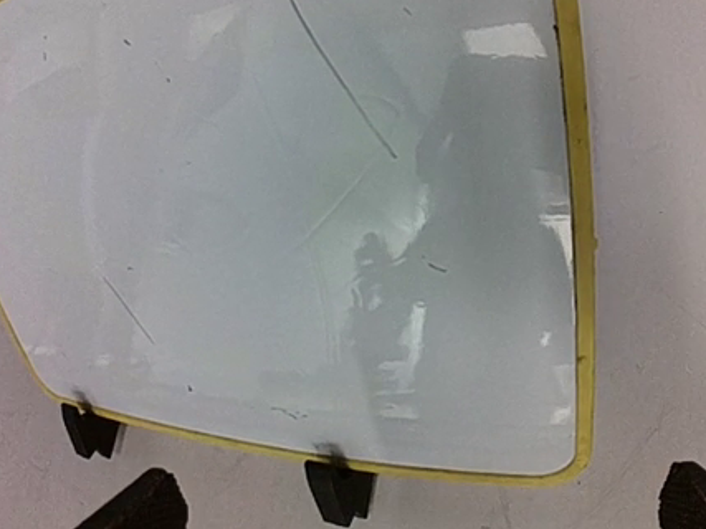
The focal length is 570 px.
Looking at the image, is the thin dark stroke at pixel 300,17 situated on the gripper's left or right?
Left
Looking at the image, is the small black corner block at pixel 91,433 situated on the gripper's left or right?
Left
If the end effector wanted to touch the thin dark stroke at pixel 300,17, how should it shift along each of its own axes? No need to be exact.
Left: 3cm, then up: 7cm, then forward: 9cm
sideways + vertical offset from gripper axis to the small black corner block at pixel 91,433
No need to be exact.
Left: 18cm, then down: 13cm
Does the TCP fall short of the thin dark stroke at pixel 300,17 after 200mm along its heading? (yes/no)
No
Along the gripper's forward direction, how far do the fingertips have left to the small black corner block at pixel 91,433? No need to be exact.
Roughly 12cm
